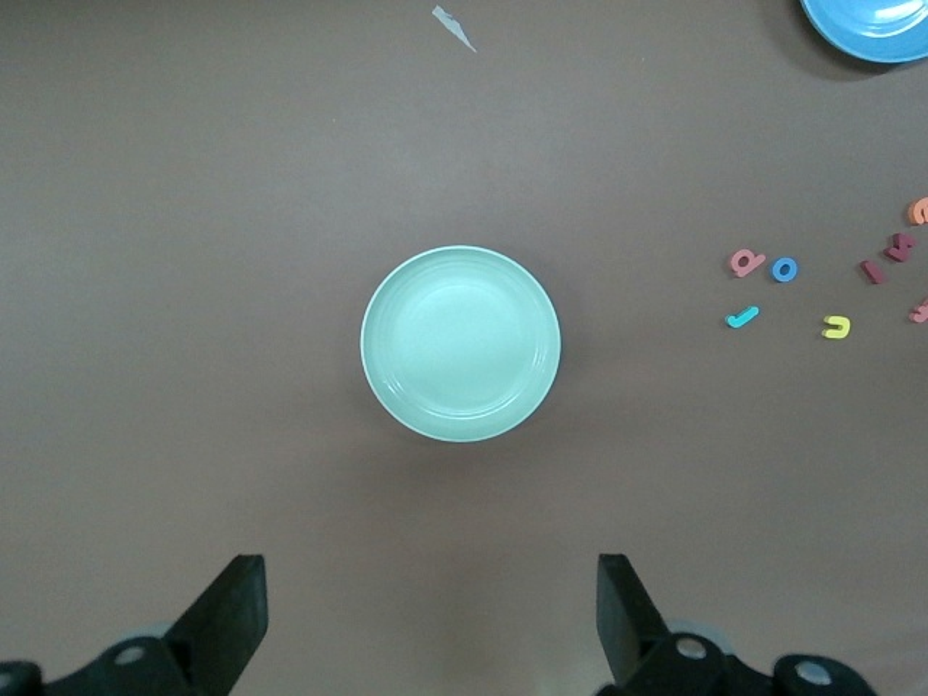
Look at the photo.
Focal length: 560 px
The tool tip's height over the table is 42.4 centimetres.
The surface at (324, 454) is 0.0 centimetres above the table.
